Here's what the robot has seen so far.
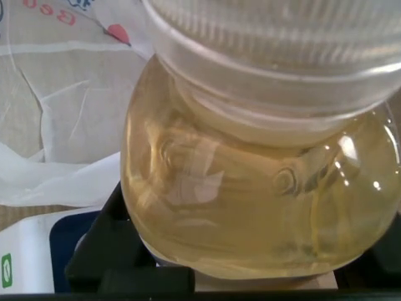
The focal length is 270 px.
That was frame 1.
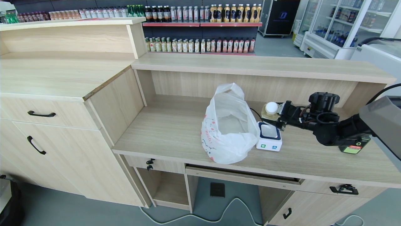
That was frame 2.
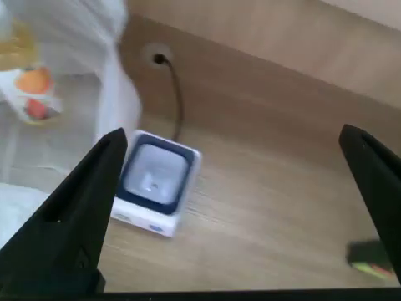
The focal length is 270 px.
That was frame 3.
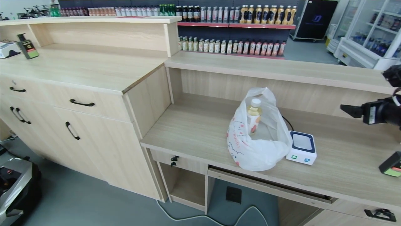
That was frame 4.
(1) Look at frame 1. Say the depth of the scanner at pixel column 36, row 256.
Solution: 142 millimetres
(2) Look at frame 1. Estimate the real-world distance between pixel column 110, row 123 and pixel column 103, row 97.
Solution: 29 millimetres
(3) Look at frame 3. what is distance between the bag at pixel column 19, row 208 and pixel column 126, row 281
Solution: 157 millimetres
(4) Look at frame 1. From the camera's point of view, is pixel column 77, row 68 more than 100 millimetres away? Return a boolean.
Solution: true
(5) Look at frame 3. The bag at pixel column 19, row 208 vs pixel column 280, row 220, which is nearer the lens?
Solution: the bag at pixel column 19, row 208
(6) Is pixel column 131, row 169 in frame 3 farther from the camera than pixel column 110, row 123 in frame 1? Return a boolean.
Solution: true
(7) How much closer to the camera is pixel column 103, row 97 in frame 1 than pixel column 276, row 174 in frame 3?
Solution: 171 millimetres
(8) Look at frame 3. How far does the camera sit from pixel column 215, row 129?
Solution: 462 millimetres
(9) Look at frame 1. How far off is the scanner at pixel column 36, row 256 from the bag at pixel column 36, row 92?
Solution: 150 millimetres
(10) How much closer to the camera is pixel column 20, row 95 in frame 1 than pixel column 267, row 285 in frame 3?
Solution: 148 millimetres
